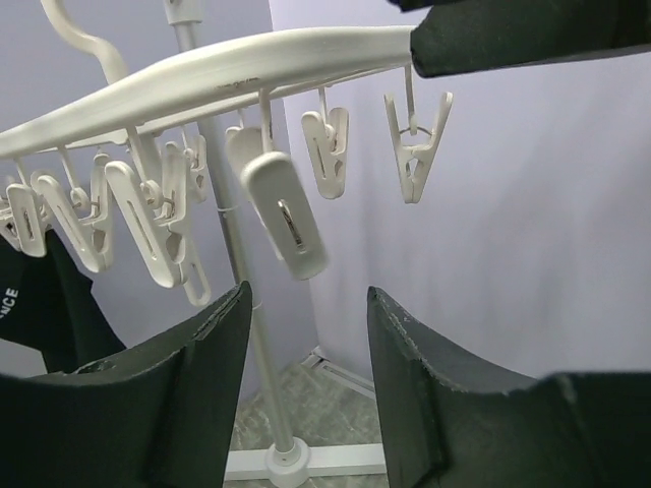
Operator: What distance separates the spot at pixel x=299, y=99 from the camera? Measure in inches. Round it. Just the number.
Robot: 23
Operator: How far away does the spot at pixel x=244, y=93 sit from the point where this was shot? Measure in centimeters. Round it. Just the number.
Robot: 11
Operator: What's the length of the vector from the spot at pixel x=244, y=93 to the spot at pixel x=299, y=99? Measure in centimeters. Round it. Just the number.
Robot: 50
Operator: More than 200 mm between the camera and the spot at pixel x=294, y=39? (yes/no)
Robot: no
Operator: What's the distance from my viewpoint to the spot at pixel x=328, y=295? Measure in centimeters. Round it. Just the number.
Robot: 70
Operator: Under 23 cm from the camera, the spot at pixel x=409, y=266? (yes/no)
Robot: no
